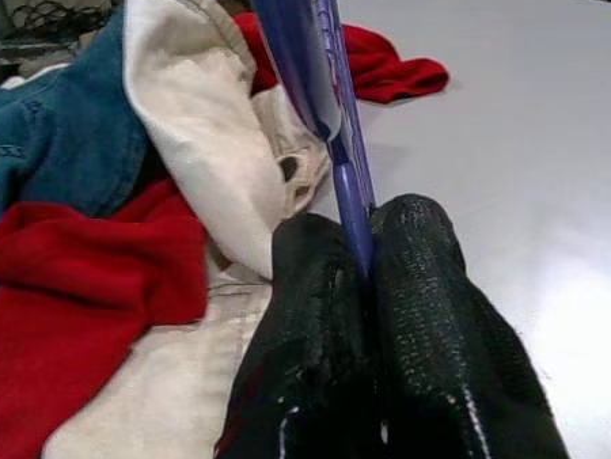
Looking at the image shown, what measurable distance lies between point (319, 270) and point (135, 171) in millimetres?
216

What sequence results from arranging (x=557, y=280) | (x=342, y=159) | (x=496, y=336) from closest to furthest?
(x=496, y=336)
(x=342, y=159)
(x=557, y=280)

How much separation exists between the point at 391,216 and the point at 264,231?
0.459 ft

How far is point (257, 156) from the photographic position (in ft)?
0.772

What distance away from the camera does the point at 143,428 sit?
6.62 inches

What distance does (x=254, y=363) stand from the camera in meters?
0.063

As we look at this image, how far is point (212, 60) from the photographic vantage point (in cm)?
29.5

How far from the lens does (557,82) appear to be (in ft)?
1.363

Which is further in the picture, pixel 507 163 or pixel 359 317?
pixel 507 163

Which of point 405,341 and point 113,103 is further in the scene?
point 113,103

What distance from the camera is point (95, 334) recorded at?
19.0cm

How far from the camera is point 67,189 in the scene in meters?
0.249

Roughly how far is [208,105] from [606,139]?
255 millimetres

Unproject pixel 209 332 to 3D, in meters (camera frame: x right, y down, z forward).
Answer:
(-0.034, 0.037, 0.203)

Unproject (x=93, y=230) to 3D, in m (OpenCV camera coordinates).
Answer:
(-0.074, 0.000, 0.195)

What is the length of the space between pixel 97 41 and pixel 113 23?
15 mm

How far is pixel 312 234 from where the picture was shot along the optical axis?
0.267 feet

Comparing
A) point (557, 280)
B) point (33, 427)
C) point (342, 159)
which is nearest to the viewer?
point (342, 159)

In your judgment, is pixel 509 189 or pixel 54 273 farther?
pixel 509 189

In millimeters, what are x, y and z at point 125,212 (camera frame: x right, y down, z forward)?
(-83, -8, 258)

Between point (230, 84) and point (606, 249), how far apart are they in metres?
0.209

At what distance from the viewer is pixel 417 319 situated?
63 mm
